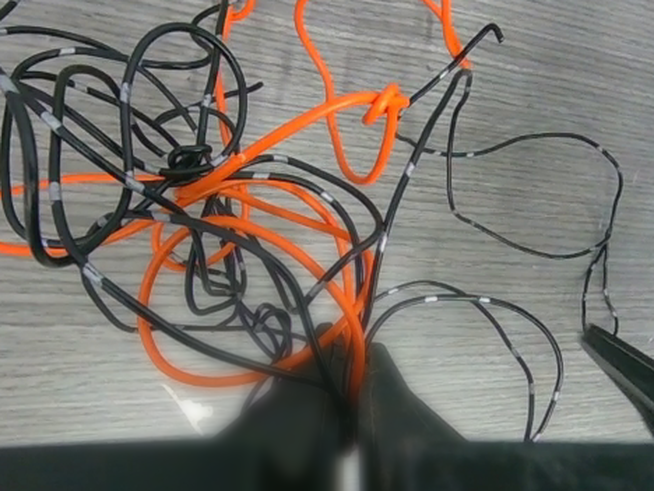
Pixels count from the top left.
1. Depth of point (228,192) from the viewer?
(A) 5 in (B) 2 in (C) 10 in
(A) 5 in
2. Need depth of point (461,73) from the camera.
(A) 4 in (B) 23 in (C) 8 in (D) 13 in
(C) 8 in
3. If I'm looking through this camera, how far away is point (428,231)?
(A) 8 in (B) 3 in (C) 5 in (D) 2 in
(A) 8 in
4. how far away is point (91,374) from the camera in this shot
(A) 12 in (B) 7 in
(B) 7 in
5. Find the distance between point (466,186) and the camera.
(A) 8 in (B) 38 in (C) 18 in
(A) 8 in
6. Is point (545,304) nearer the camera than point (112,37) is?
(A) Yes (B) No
(B) No
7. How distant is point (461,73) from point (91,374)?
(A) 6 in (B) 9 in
(A) 6 in
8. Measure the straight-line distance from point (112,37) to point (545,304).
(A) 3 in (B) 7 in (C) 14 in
(B) 7 in
